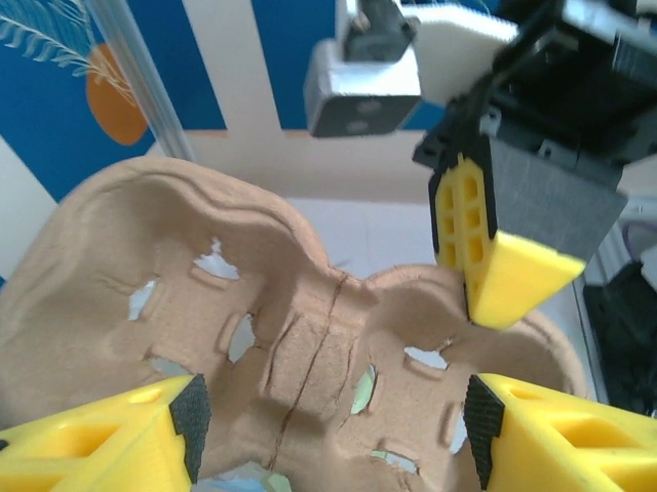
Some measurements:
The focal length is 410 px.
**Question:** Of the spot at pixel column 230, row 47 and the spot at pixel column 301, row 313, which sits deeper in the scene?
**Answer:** The spot at pixel column 230, row 47

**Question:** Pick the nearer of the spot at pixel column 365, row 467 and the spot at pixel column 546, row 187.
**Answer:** The spot at pixel column 546, row 187

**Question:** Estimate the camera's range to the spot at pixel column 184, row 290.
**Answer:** About 0.178 meters

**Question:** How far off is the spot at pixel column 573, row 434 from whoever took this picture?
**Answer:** About 0.071 meters

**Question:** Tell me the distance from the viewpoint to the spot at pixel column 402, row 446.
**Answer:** About 0.171 meters

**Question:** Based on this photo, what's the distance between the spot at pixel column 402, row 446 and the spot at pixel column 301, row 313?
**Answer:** About 0.077 meters

